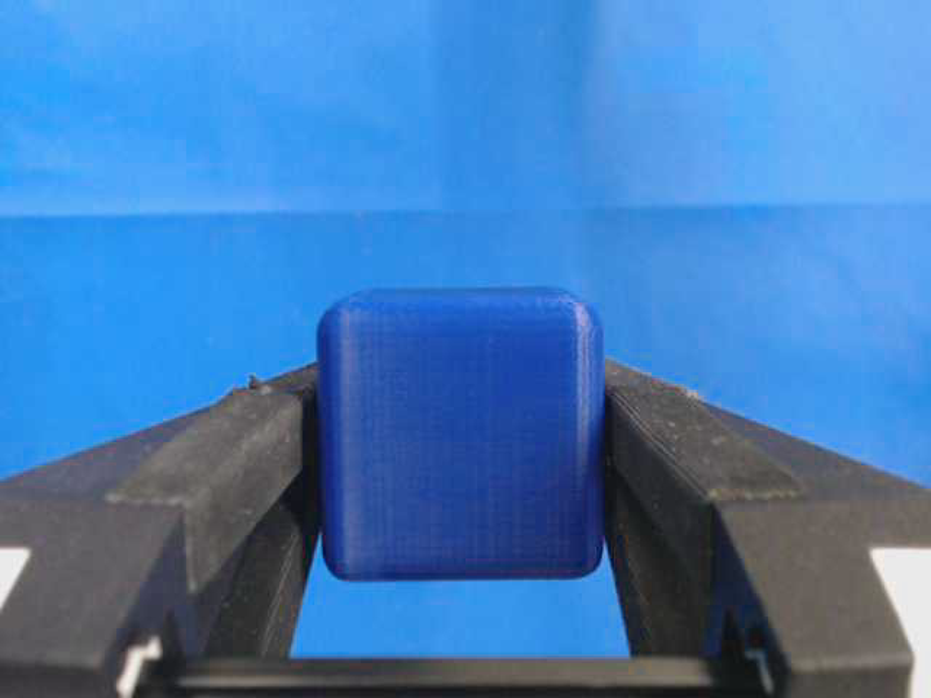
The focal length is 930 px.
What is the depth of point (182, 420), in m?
0.12
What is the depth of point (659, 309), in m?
0.38
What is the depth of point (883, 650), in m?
0.09
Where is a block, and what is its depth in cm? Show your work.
Location: (461, 432)
Edge pixels: (461, 288), (461, 579)
Size in the image = 579 - 288 = 291 px
Real size ≈ 4.3 cm
Depth = focal length * real size / size in the image = 930 * 4.3 / 291 = 13.7 cm
